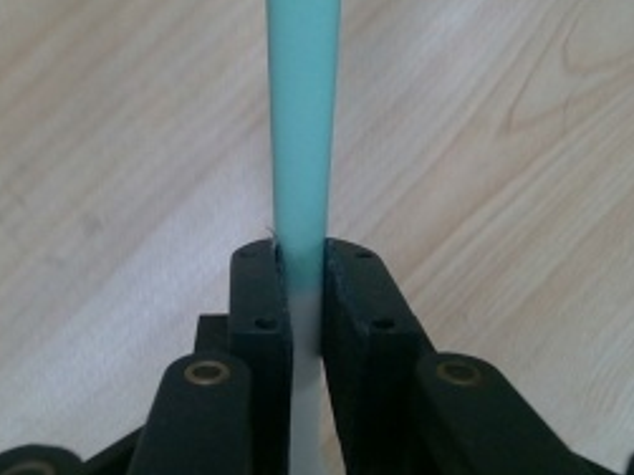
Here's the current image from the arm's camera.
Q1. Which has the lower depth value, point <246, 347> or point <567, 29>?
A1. point <246, 347>

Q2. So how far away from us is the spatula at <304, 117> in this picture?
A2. 8.6 cm

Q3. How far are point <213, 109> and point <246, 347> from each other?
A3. 11.7 cm

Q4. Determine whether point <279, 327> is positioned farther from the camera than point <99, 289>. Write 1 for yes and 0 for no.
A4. 0

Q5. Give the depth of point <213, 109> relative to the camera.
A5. 17.6 cm

